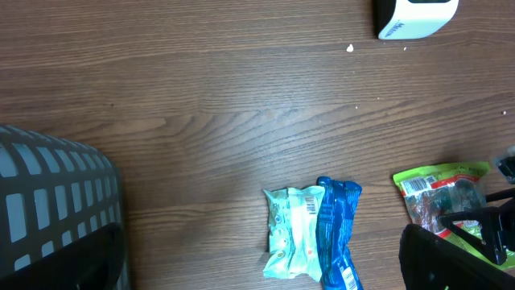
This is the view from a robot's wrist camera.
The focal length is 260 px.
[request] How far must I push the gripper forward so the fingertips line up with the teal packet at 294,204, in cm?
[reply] Approximately 21.2 cm.
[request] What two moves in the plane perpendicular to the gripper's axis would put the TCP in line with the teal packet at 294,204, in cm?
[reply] Right: 4.8 cm, down: 15.4 cm.
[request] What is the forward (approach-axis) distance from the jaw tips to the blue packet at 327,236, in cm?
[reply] Approximately 19.1 cm.
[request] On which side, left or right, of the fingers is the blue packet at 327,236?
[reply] Right.
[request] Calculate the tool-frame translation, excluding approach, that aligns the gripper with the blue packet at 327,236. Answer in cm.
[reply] Right: 9.3 cm, down: 19.1 cm.
